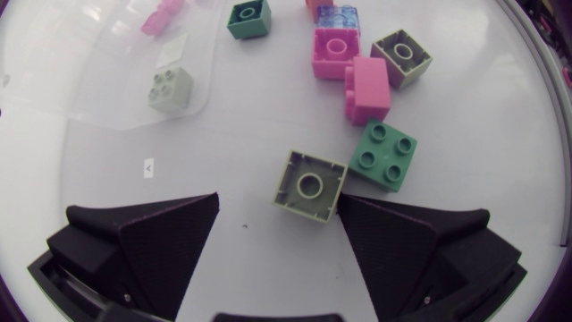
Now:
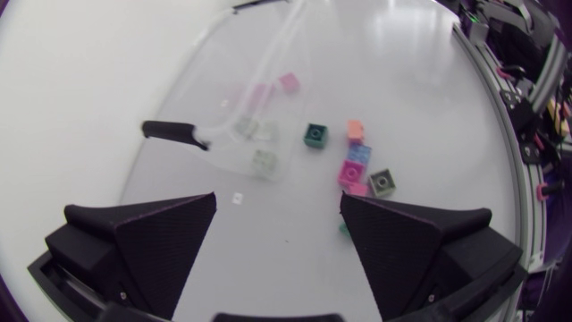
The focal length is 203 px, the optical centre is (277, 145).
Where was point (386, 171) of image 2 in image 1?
[400, 33]
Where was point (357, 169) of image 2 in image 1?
[344, 38]
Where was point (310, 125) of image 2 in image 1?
[236, 7]
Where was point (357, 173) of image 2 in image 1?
[347, 44]
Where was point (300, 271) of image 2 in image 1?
[295, 279]
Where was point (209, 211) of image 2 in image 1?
on the gripper
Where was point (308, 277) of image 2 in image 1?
[315, 287]
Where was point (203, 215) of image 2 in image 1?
on the gripper
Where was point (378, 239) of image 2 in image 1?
on the gripper
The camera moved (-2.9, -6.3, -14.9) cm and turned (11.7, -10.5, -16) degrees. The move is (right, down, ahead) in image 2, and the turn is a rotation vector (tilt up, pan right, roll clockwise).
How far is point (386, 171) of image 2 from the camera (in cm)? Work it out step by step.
Match in image 1: (400, 33)
Lens distortion: too large to triangulate
Depth ≈ 24.9 cm
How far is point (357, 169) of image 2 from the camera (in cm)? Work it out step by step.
Match in image 1: (344, 38)
Lens distortion: too large to triangulate
Depth ≈ 26.9 cm
